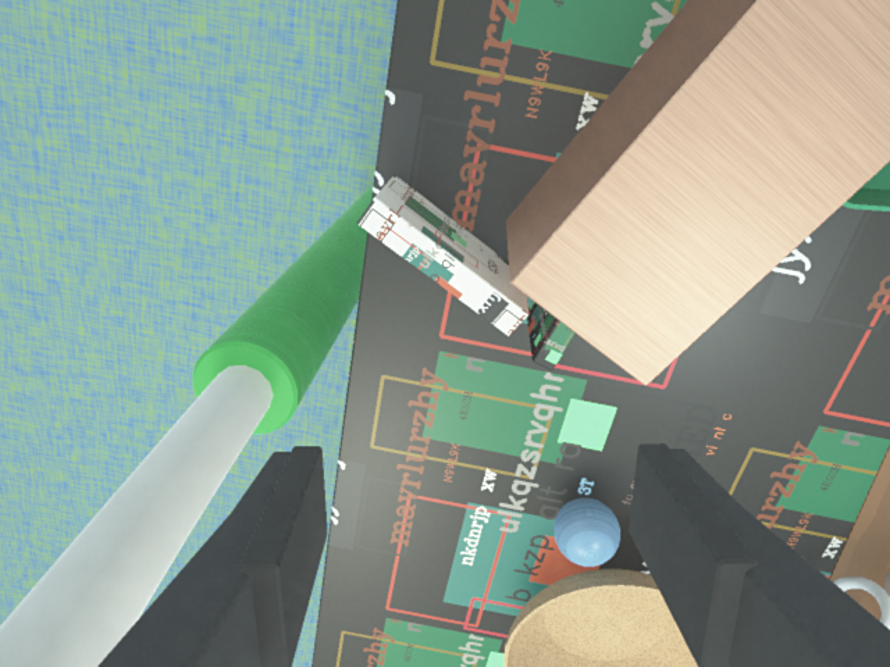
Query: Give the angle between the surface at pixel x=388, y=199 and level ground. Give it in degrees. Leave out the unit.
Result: 89
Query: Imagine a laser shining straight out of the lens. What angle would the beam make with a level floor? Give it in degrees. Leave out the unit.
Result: 65
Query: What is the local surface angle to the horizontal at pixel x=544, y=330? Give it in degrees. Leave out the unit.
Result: 89
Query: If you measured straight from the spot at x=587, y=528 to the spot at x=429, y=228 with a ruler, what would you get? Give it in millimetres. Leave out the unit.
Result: 287
